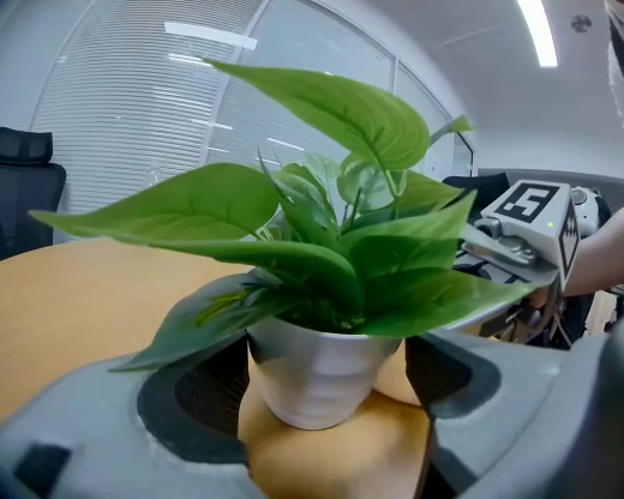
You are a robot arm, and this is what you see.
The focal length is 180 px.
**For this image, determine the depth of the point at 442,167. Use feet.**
Depth: 5.1 feet.

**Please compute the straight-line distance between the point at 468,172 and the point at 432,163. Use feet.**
Looks like 4.5 feet.

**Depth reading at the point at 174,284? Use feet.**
I'd say 0.9 feet.

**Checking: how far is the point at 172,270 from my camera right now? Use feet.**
1.0 feet or so.

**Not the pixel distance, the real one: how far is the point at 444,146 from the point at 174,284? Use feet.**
Around 8.0 feet.

